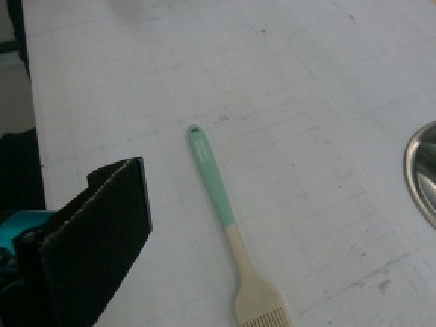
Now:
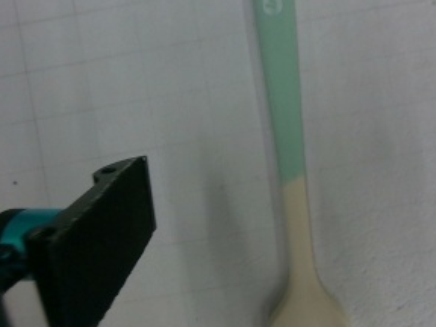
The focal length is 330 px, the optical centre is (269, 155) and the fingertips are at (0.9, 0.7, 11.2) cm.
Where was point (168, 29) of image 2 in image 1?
[158, 179]
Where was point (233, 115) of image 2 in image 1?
[195, 207]
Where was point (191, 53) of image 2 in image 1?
[170, 186]
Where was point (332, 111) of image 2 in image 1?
[241, 194]
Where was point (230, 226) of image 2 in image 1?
[202, 260]
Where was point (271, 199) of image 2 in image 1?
[221, 240]
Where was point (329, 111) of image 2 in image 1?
[240, 194]
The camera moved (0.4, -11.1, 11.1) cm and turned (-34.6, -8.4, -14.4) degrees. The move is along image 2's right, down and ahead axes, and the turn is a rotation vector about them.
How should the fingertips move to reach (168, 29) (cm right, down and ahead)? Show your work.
In image 1: (158, 179)
Lens distortion: small
With the camera's turn undone = (158, 179) rotated by (34.6, 8.4, 14.4) degrees = (221, -62)
Disparity in y = -62 - 29 = -91 px
Pixels from centre = -62 - 155 = -217 px
Depth = (focal length * move down - pixels from centre * move ahead) / disparity = (330 * (-11.1) - (-217) * 11.1) / (-91) = (-3663 - (-2408.7)) / (-91) = -1254.3 / (-91) = 13.8 cm
Right of the camera = (x - centre x) * depth / focal length = (168 - 269) * 13.8 / 330 = -4.2 cm
Down from the camera = (y - centre y) * depth / focal length = (29 - 155) * 13.8 / 330 = -5.3 cm
Offset = (right, down, depth) - fingertips = (-4.2, -5.3, 13.8) - (0.9, 0.7, 11.2) = (-5.1, -6.0, 2.6) cm
Between the fingers? no
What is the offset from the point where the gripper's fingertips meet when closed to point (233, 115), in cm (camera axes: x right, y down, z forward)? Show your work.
In image 1: (195, 207)
Lens distortion: small
With the camera's turn undone = (195, 207) rotated by (34.6, 8.4, 14.4) degrees = (256, -17)
Disparity in y = -17 - 115 = -132 px
Pixels from centre = -17 - 155 = -172 px
Depth = (focal length * move down - pixels from centre * move ahead) / disparity = (330 * (-11.1) - (-172) * 11.1) / (-132) = (-3663 - (-1909.2)) / (-132) = -1753.8 / (-132) = 13.3 cm
Right of the camera = (x - centre x) * depth / focal length = (233 - 269) * 13.3 / 330 = -1.5 cm
Down from the camera = (y - centre y) * depth / focal length = (115 - 155) * 13.3 / 330 = -1.6 cm
Offset = (right, down, depth) - fingertips = (-1.5, -1.6, 13.3) - (0.9, 0.7, 11.2) = (-2.4, -2.3, 2.1) cm
Between the fingers? no
